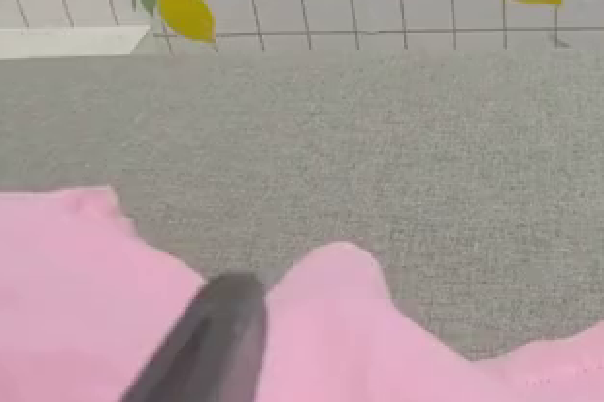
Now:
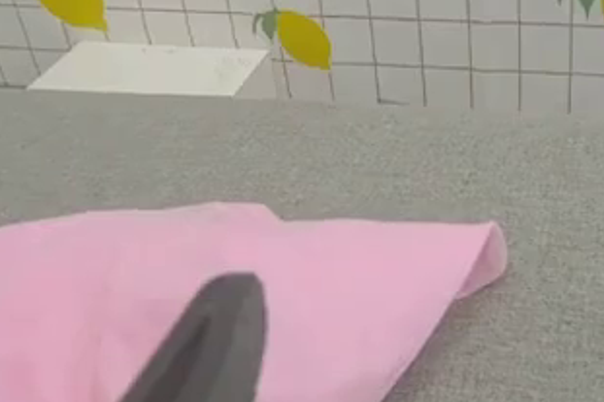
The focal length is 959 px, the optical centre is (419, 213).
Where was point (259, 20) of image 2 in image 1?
out of view
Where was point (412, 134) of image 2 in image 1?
[261, 75]
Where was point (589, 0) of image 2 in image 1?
out of view
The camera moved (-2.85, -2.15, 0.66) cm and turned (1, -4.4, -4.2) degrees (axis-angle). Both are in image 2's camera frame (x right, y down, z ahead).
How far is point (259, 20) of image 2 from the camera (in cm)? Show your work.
Same point in image 1: out of view, so can't triangulate
Depth: about 96.7 cm
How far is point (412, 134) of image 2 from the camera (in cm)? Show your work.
Same point in image 1: (261, 75)
Lens distortion: small
Corrected for the turn = (261, 75) rotated by (-1, 4.4, 4.2) degrees = (346, 85)
Shift in x = 346 - 412 = -66 px
Pixels from centre = 346 - 419 = -73 px
Depth = (focal length * move right - pixels from centre * move ahead) / shift = (959 * (-2.85) - (-73) * 0.66) / (-66) = (-2733.15 - (-48.18)) / (-66) = -2684.97 / (-66) = 40.7 cm
